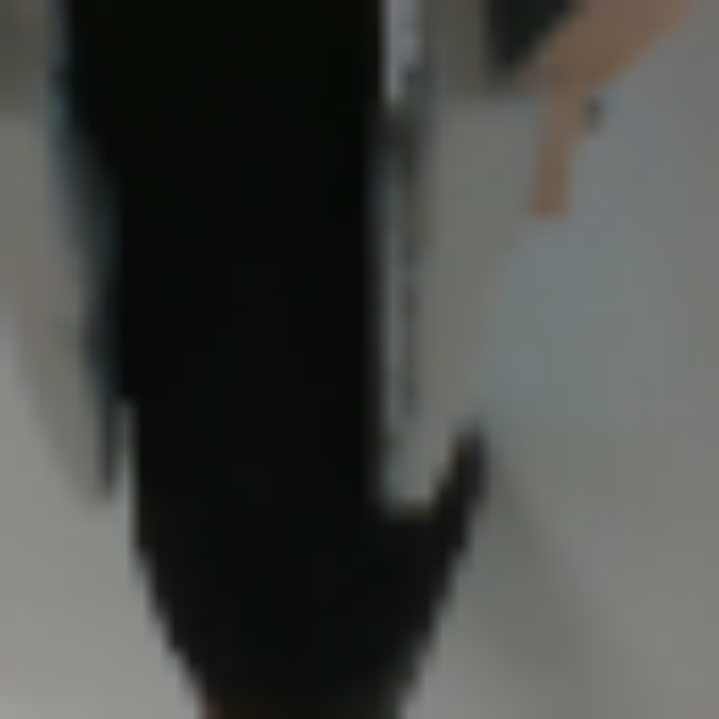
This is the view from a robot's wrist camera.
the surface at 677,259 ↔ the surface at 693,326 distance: 1.1 cm.
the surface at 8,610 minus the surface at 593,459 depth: 7.3 cm.
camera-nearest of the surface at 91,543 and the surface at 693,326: The surface at 693,326.
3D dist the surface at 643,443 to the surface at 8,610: 13.6 cm.
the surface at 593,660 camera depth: 28.2 cm.
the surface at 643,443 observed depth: 25.7 cm.
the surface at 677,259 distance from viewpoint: 24.0 cm.
